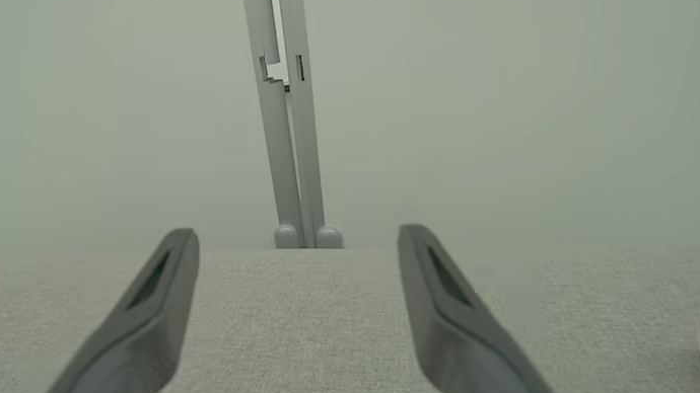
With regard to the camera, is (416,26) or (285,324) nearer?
(285,324)

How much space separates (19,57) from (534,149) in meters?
0.77

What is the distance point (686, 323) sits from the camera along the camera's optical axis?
33.6cm

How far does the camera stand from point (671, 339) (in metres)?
0.32

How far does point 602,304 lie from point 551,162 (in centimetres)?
38.5

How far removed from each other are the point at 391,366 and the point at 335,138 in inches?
17.96

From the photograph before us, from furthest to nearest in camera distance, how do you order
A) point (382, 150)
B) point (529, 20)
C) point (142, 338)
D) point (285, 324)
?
point (382, 150), point (529, 20), point (285, 324), point (142, 338)

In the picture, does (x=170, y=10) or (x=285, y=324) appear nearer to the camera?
(x=285, y=324)

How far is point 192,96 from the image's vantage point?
0.72 metres

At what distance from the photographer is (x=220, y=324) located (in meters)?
0.35

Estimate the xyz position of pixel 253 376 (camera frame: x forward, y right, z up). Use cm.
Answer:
(29.7, -5.8, -10.9)

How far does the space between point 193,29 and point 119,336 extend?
0.68 m

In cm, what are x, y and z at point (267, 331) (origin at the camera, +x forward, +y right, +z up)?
(33.9, -5.7, -9.3)

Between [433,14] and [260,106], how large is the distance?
0.26 metres

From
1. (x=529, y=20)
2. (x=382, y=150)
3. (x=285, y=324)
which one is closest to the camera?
(x=285, y=324)

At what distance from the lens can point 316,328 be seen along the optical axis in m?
0.34

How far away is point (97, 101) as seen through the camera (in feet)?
2.39

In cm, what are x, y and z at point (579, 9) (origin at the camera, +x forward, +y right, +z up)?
(63.5, 27.1, 22.3)

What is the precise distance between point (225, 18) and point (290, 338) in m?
0.50

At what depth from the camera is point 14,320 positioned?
1.191ft

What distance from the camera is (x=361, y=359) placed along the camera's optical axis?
0.31 m

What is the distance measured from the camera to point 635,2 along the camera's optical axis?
0.63 metres

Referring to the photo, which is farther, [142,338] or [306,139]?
[306,139]
